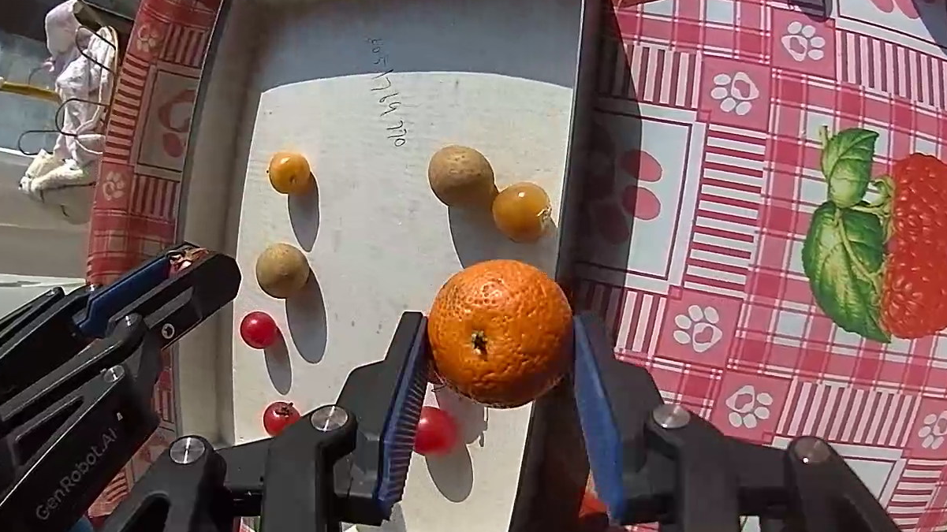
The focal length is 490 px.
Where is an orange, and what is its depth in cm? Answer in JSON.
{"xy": [498, 326], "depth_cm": 10.5}
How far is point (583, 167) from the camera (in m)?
0.19
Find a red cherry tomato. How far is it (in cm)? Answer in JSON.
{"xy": [437, 429], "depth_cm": 18.6}
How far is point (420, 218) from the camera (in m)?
0.21
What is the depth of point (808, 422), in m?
0.15
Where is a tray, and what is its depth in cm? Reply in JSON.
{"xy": [367, 59], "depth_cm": 22.7}
